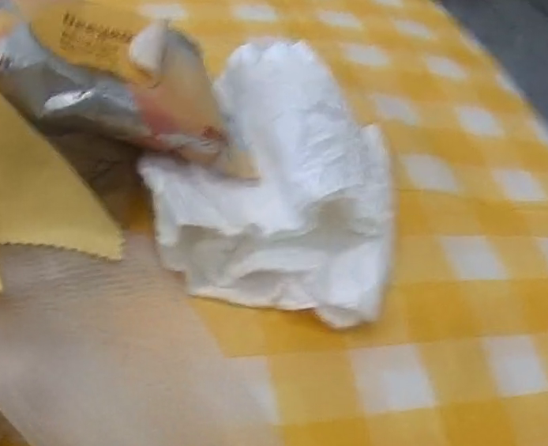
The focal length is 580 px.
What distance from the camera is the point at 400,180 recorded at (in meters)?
0.29

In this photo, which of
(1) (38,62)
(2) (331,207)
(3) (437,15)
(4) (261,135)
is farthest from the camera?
(3) (437,15)

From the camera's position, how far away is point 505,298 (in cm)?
24.9

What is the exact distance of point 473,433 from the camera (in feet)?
0.66

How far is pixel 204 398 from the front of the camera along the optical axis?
0.19 meters

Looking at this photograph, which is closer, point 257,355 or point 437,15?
point 257,355

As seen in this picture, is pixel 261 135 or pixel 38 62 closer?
pixel 38 62

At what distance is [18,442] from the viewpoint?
164mm

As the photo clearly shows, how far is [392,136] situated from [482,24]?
1.39 m

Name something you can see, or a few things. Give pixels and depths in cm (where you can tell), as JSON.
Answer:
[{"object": "crumpled snack packet", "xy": [97, 77], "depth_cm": 20.4}, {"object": "sheer beige mesh cloth", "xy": [121, 368]}, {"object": "white crumpled cloth", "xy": [279, 205], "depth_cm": 22.4}]

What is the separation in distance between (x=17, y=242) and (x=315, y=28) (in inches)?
10.46

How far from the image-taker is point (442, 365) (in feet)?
0.71

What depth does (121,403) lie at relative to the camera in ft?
0.57

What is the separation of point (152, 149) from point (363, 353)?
110mm

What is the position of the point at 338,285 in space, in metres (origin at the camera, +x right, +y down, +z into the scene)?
(0.024, 0.023, 0.218)

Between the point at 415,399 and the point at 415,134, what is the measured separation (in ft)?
0.53

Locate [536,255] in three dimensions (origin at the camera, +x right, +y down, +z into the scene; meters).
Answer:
(0.130, 0.011, 0.274)

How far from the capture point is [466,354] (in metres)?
0.22
